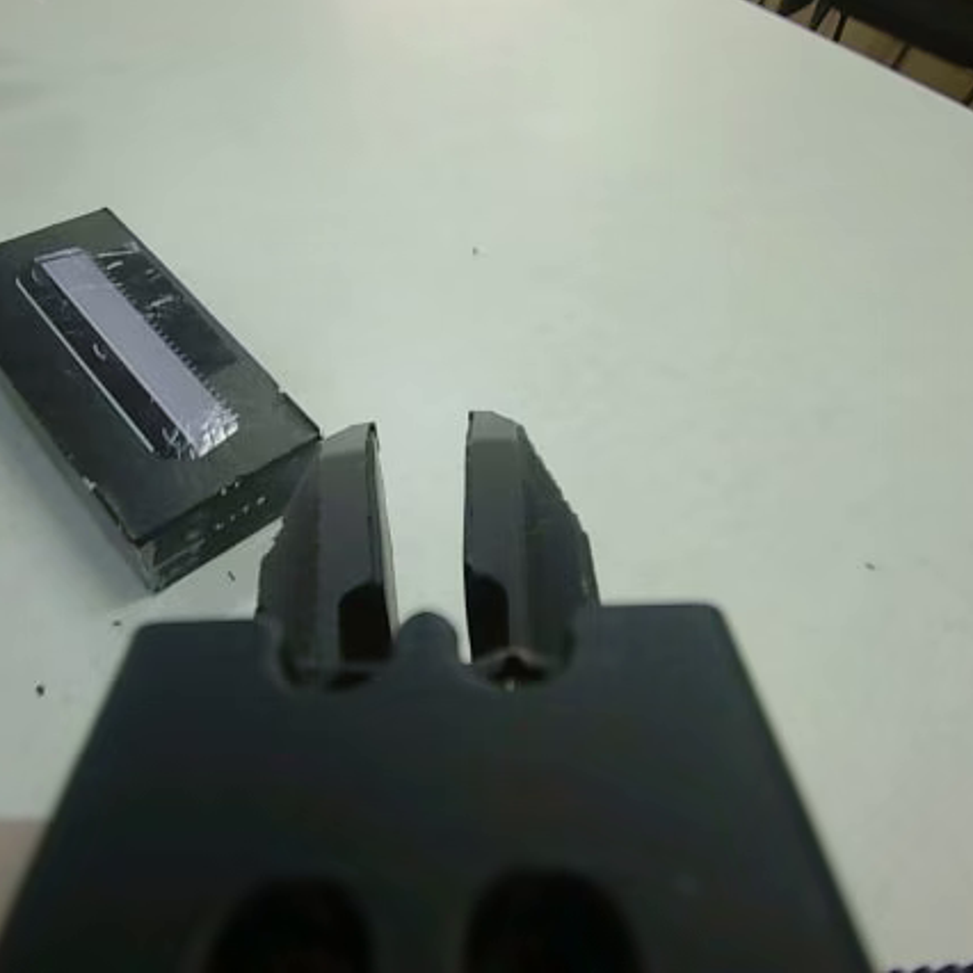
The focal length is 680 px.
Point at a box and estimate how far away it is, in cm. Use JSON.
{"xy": [186, 448], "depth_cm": 17.7}
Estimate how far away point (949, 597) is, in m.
0.208
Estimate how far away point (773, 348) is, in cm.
27.2
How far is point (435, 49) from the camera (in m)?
0.411
